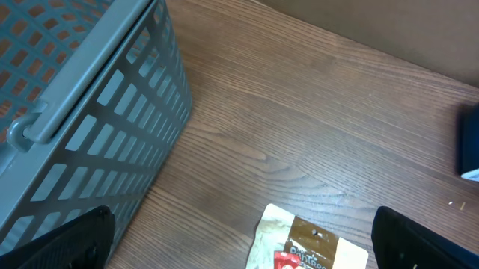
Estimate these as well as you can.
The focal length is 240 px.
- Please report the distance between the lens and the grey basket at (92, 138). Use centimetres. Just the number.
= 18.5
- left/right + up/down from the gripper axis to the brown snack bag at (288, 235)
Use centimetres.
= right by 6.9; down by 20.8
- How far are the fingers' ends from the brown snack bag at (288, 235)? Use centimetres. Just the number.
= 28.2
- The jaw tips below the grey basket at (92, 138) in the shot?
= yes
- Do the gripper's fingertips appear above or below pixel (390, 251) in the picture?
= above
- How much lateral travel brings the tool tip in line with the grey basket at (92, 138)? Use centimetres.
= left by 11.3
